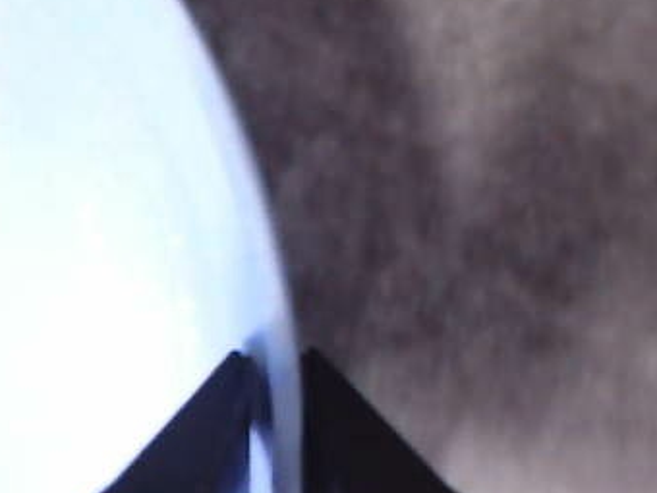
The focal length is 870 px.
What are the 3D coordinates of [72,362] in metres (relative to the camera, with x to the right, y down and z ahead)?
(-0.041, 0.019, 0.140)

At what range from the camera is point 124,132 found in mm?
129

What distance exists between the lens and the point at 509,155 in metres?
0.116

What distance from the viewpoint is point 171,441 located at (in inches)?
3.71

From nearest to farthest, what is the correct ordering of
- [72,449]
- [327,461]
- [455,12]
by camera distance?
[327,461] < [455,12] < [72,449]

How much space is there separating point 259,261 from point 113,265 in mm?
31

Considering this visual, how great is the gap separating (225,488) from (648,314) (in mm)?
59

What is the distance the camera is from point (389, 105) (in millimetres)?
119

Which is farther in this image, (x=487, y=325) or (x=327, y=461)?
(x=487, y=325)

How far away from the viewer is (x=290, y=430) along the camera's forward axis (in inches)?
4.41

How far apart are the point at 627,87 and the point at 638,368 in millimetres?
36

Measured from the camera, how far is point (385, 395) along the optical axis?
0.130 m

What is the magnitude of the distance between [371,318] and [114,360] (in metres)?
0.041

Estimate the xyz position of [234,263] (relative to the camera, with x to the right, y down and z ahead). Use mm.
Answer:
(-13, 3, 125)

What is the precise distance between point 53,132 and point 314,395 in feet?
0.198

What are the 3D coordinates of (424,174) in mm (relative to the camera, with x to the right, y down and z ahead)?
(13, -10, 120)

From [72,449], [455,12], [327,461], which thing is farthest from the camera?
[72,449]

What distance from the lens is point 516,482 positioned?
0.127m

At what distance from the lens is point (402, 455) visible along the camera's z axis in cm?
9.2

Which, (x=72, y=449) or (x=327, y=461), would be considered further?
(x=72, y=449)

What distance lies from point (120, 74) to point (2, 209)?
0.104ft

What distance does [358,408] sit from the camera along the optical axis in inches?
4.04

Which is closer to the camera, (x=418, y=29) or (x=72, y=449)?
(x=418, y=29)
